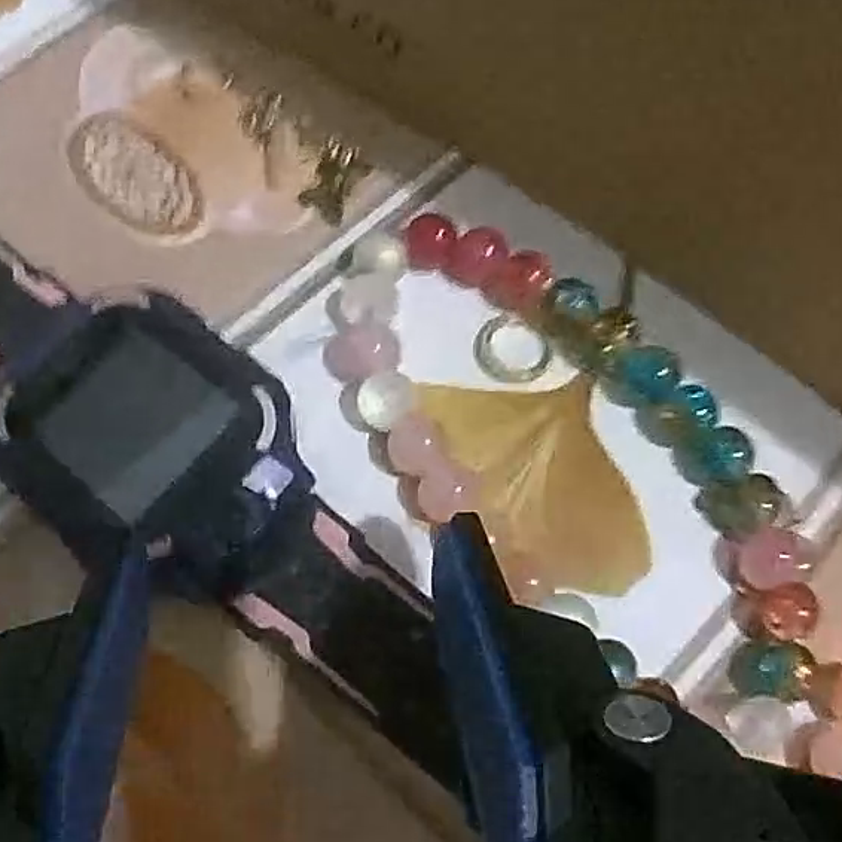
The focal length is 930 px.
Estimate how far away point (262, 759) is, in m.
0.136
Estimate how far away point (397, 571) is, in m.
0.147
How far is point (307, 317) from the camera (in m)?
0.167
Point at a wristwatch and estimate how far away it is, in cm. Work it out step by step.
Location: (140, 427)
Edge pixels: (61, 538), (221, 336)
Apparent size = sqrt((221 - 61)**2 + (538 - 336)**2) = 258 px
Actual size ~ 4.5 cm
Depth = focal length * actual size / apparent size = 930 * 4.5 / 258 = 16.2 cm
